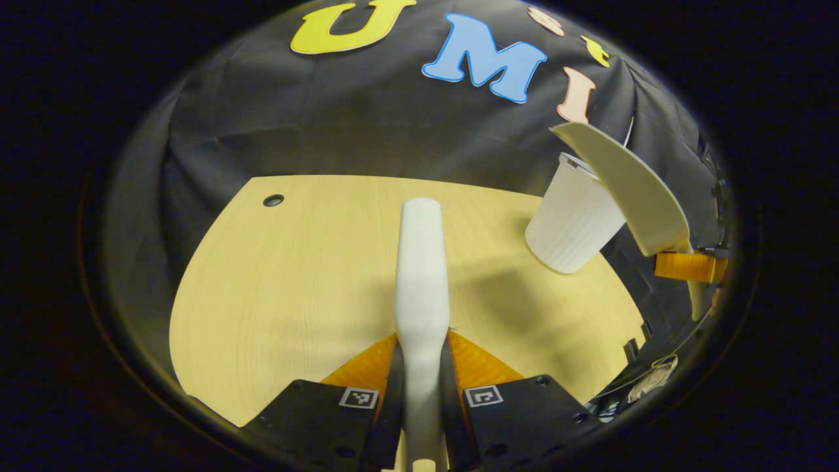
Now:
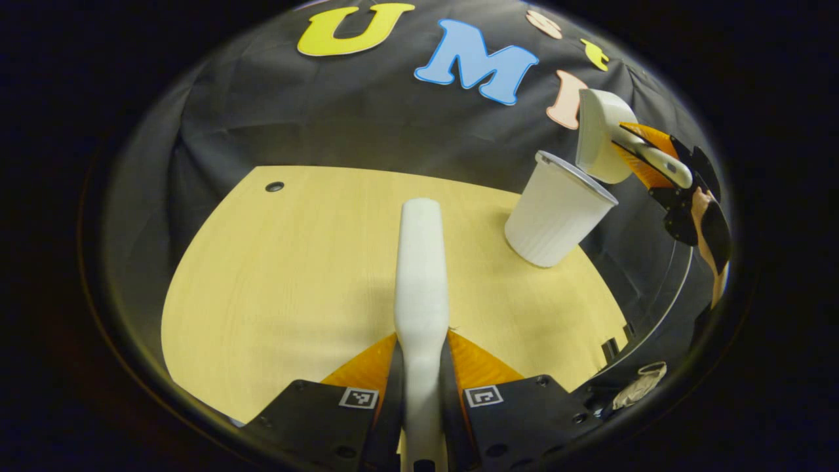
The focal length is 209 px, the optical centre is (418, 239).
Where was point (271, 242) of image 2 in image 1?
[277, 264]
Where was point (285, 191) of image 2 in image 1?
[286, 202]
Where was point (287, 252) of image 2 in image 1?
[296, 275]
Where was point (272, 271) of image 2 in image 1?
[282, 299]
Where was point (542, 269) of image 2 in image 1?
[564, 276]
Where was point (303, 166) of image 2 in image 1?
[304, 173]
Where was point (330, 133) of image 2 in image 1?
[331, 137]
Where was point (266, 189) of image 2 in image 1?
[265, 202]
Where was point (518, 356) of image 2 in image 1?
[551, 369]
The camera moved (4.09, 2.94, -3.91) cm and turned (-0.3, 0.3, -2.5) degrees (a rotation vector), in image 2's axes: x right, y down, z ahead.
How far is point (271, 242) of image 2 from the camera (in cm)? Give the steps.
Match in image 1: (277, 264)
Lens distortion: too large to triangulate
Depth ≈ 34.2 cm
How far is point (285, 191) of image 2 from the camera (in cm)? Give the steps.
Match in image 1: (286, 202)
Lens distortion: too large to triangulate
Depth ≈ 47.8 cm
